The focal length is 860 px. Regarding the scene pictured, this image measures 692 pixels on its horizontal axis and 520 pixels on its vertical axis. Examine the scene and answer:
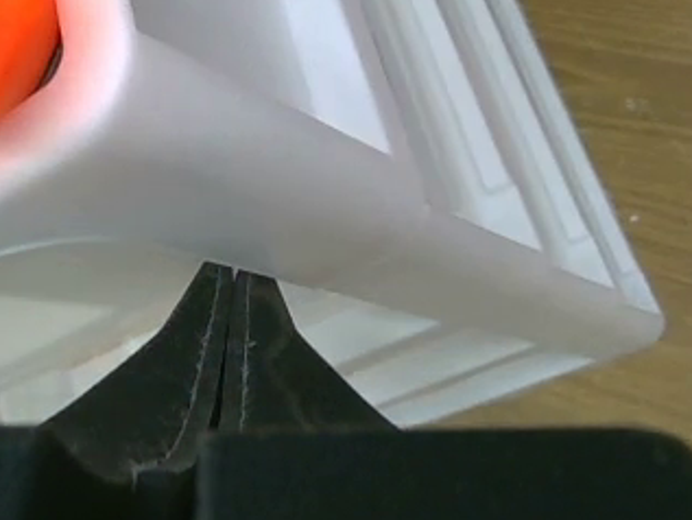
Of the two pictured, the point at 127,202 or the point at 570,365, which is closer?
the point at 127,202

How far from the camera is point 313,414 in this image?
0.278ft

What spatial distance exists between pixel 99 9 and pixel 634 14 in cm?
28.6

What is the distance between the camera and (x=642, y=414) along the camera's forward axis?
12.08 inches

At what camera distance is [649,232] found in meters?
0.313

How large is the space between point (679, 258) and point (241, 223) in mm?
233

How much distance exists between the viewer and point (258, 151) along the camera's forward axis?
102 mm

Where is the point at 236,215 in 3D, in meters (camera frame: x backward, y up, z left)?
(-0.111, 0.006, 0.014)

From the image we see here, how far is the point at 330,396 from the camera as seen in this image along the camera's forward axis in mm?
90

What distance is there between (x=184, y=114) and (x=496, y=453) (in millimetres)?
63

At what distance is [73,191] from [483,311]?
12.5cm

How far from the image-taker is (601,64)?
1.085 feet

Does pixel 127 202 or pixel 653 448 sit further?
pixel 127 202

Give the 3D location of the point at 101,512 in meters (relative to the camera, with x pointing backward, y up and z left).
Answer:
(-0.045, -0.013, 0.013)

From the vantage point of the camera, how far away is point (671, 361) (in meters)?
0.305

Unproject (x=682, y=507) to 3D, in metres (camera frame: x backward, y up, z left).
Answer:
(-0.035, -0.009, -0.013)

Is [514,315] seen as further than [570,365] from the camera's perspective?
No

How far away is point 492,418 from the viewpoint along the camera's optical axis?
0.332m

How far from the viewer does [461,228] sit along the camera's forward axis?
0.156 meters

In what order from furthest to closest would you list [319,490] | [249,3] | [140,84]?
[249,3] → [140,84] → [319,490]

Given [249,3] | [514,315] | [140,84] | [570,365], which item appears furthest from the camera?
[570,365]

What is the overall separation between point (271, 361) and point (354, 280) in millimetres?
51

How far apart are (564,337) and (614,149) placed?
99 millimetres
